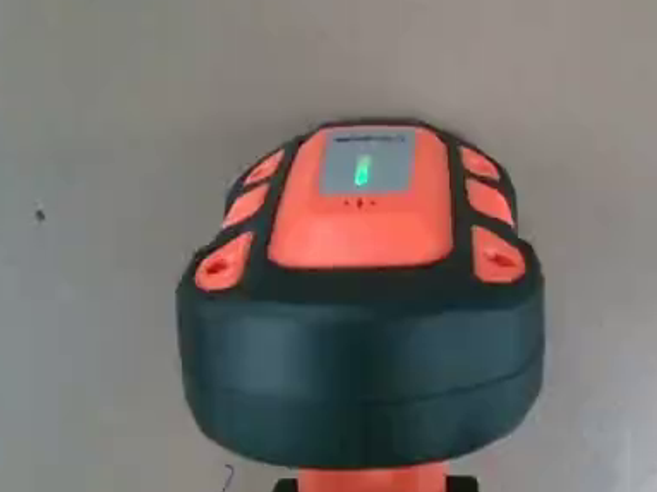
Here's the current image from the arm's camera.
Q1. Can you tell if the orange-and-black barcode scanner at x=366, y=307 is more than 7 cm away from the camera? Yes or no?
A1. Yes.

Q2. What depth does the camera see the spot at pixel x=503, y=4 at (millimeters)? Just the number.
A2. 185

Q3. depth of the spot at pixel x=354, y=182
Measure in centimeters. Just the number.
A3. 13.9

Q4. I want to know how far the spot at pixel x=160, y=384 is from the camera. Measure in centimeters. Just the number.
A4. 20.1

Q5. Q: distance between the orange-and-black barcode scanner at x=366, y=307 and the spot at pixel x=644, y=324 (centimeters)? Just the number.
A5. 11.6

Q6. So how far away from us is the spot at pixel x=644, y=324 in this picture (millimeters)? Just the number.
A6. 184

